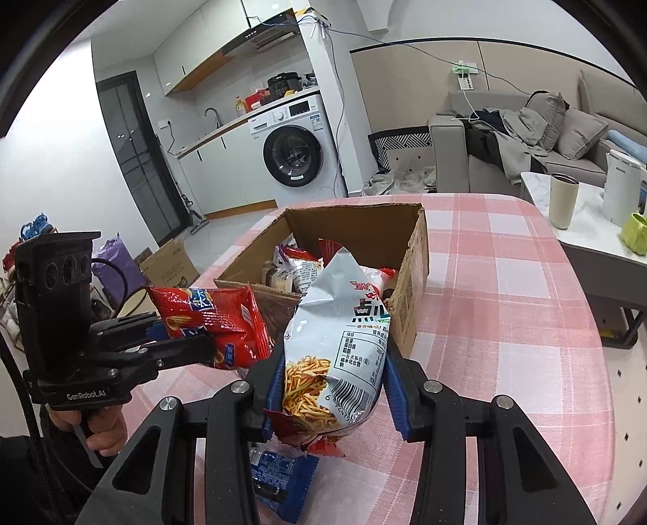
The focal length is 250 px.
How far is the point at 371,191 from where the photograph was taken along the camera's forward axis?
5.707 ft

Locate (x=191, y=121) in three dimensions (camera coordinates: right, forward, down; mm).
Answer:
(-1776, 2209, -1962)

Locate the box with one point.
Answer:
[413,299]

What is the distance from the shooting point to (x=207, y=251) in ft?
6.461

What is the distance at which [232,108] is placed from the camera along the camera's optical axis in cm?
213.0

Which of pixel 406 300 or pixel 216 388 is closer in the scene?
pixel 406 300

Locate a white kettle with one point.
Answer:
[621, 190]

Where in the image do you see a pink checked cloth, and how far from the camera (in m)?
(506, 323), 0.235 m

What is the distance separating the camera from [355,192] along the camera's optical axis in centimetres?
176.2

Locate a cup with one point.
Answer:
(562, 200)

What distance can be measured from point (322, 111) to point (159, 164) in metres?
1.979

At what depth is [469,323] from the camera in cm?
25.3

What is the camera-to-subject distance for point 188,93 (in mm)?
2030

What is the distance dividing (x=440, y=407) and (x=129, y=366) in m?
0.165

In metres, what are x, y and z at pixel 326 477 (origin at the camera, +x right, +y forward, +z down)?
(-0.008, 0.166, 0.172)

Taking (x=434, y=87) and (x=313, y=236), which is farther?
(x=434, y=87)

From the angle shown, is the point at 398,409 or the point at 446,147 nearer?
the point at 398,409

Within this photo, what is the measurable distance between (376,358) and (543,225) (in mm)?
479

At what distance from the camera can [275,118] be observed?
1531 millimetres

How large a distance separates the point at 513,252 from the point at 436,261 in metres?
0.135

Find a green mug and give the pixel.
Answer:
(635,234)

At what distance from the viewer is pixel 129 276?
1.142m
